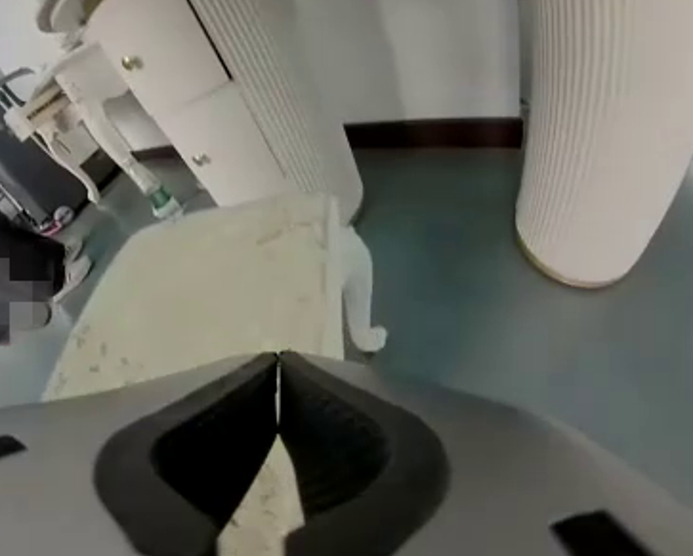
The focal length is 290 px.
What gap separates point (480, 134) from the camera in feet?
3.028

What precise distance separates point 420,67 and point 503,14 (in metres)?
0.298

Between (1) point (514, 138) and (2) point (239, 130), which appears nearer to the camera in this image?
(2) point (239, 130)

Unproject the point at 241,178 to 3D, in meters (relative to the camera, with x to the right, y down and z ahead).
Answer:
(-0.225, -0.214, 0.572)

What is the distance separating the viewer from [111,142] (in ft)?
2.878

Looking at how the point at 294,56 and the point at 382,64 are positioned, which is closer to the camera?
the point at 294,56

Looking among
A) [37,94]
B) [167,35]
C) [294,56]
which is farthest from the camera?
[37,94]

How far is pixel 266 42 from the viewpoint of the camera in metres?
0.386

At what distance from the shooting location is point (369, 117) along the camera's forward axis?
1.010 metres

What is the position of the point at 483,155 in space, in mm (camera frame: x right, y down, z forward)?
(503, -404, 952)

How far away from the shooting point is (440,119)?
3.024 feet

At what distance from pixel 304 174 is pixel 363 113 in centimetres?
57.3

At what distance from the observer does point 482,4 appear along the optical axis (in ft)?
1.793

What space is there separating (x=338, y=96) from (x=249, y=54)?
654mm

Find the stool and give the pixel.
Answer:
[207,287]

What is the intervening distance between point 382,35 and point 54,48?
2.356m

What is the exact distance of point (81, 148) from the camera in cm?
156.3

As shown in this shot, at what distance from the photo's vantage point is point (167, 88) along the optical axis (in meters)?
0.384
